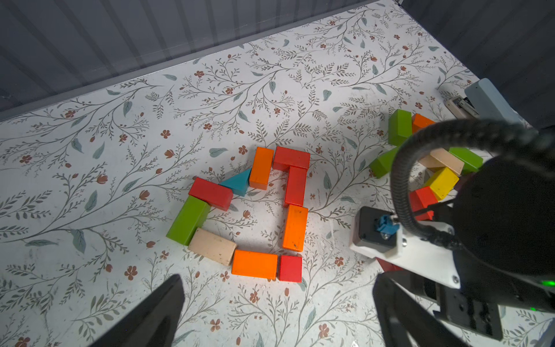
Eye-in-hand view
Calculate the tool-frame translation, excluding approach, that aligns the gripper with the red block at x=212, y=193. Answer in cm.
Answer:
9.7 cm left; 6.9 cm down
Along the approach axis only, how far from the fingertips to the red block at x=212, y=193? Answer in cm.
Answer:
18.6 cm
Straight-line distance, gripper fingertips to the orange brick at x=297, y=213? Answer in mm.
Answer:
197 mm
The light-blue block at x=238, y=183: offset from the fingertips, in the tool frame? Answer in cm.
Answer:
6.0 cm left; 6.1 cm down; 19.9 cm forward
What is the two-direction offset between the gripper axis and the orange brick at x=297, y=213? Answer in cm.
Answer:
3.1 cm right; 9.3 cm down
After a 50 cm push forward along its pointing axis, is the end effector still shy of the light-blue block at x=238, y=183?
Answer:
no
